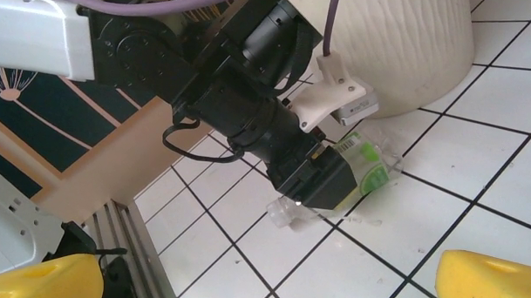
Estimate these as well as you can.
range to the bottle @ x=370, y=152 from gripper tips ... 297 mm
